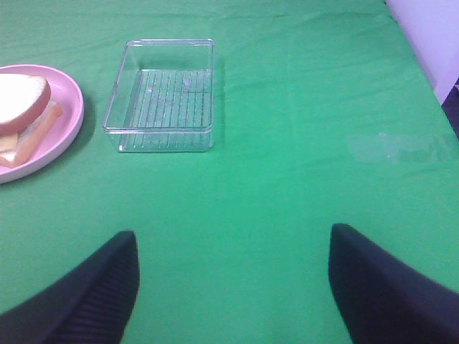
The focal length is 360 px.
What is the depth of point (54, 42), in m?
0.619
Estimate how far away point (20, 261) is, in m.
0.371
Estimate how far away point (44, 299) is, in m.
0.078
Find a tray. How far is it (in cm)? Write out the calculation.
Position in the image: (166, 94)
Edge pixels: (111, 96), (213, 95)
Size in the image = √((213 − 111)² + (96 − 95)²) = 102 px
Physical size ≈ 14.3 cm
Depth = focal length × physical size ÷ size in the image = 360 × 14.3 ÷ 102 = 50.5 cm
